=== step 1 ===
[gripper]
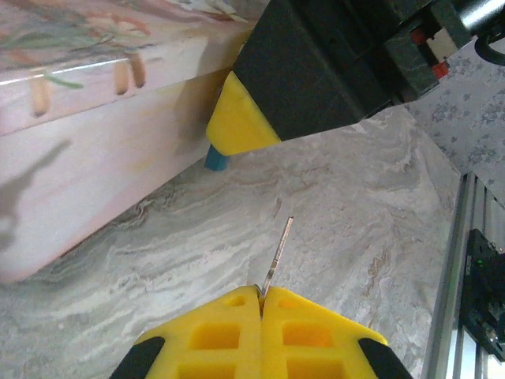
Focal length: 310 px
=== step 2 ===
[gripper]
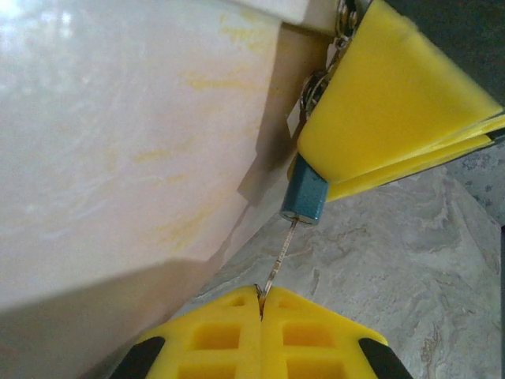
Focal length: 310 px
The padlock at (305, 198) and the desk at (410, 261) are 30 cm apart.
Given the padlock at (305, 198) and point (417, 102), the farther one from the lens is the padlock at (305, 198).
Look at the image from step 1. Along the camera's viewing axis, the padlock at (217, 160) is 15 cm out.
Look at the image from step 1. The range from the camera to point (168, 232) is 21 cm.
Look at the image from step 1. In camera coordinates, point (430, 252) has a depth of 38 cm.
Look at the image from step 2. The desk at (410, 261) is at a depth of 33 cm.
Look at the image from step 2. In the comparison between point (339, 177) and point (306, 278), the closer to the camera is point (339, 177).
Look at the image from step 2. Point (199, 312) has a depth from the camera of 8 cm.
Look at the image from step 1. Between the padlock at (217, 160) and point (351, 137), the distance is 31 cm.
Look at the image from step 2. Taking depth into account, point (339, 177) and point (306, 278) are 18 cm apart.
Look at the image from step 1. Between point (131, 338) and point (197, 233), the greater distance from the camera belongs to point (197, 233).
